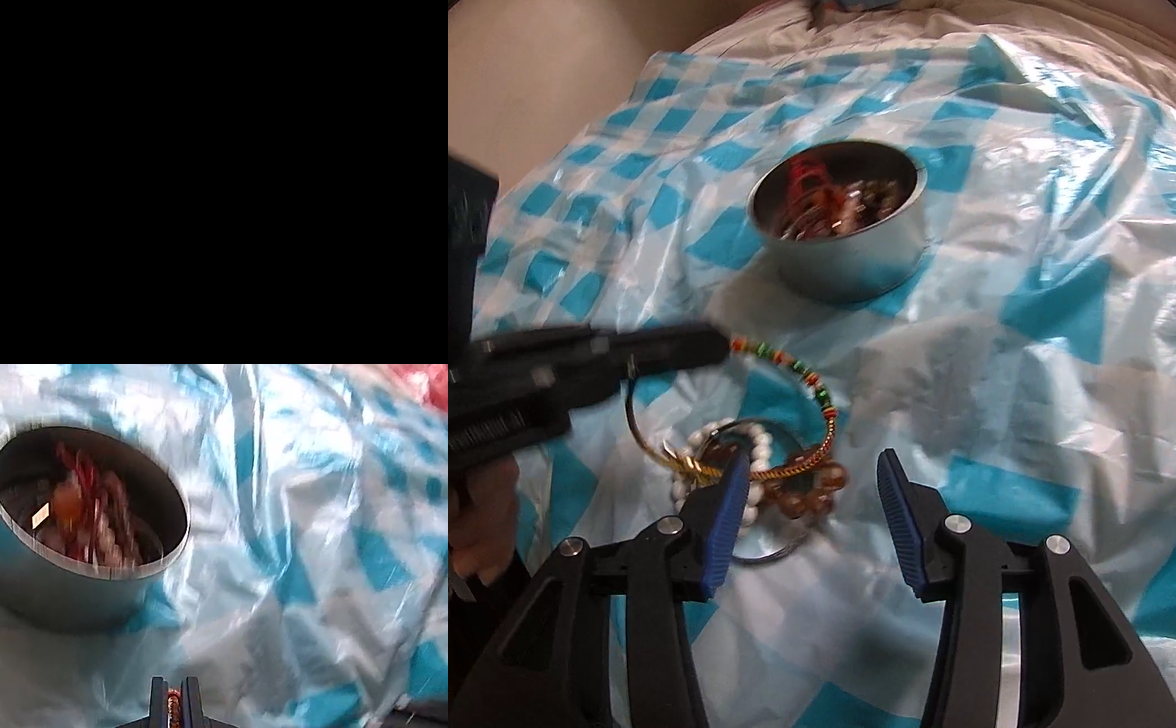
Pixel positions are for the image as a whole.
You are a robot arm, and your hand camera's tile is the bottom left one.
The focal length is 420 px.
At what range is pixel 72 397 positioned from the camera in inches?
10.92

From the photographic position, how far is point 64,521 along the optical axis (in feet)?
0.596

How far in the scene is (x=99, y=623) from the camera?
0.181 meters

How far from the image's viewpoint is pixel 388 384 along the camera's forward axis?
76.4 cm

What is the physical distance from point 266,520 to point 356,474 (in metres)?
0.132

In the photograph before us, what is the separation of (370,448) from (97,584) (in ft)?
1.173

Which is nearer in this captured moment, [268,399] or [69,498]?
[69,498]

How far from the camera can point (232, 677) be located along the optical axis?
195 millimetres

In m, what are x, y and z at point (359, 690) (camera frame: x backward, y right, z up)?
(-0.239, 0.086, -0.087)

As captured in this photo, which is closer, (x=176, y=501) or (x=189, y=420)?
(x=176, y=501)

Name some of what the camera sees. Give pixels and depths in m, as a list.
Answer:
- round metal tin (80, 541): 0.182 m

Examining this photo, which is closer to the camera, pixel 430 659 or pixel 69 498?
pixel 69 498

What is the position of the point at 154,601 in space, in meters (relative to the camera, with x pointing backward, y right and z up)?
(-0.214, -0.036, -0.029)

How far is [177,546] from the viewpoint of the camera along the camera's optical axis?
0.601ft

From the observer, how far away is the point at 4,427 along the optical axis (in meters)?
0.223

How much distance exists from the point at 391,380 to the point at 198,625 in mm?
807

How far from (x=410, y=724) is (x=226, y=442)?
24.8 centimetres

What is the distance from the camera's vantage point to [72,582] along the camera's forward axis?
0.501 ft
